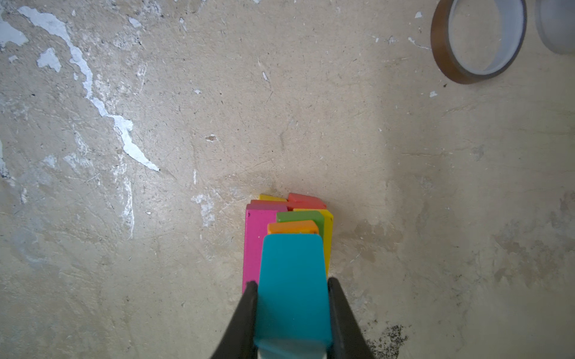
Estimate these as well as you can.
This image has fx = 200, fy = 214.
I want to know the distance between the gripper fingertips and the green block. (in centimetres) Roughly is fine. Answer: Roughly 6 centimeters
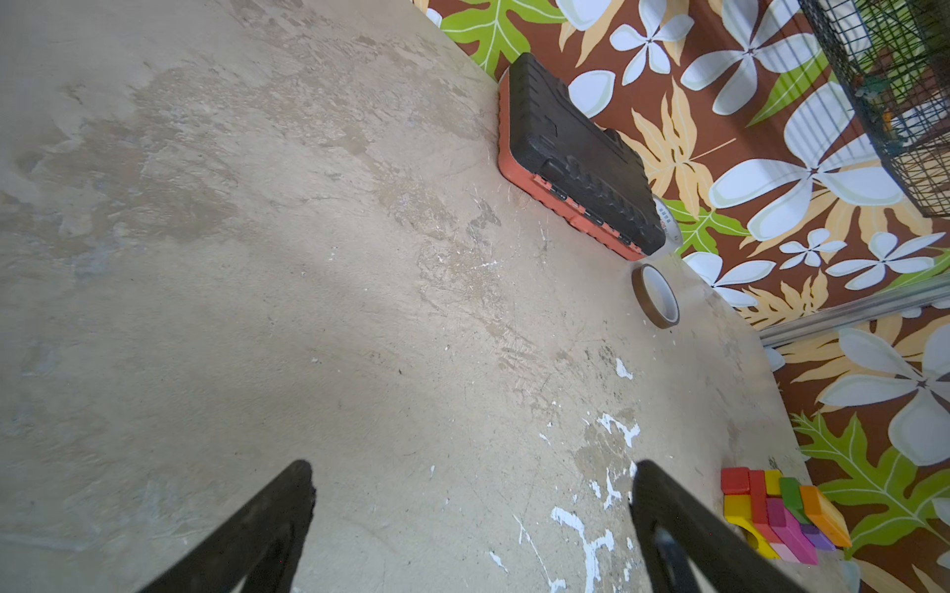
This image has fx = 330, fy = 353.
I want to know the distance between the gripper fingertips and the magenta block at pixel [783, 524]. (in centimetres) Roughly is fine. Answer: Roughly 44 centimeters
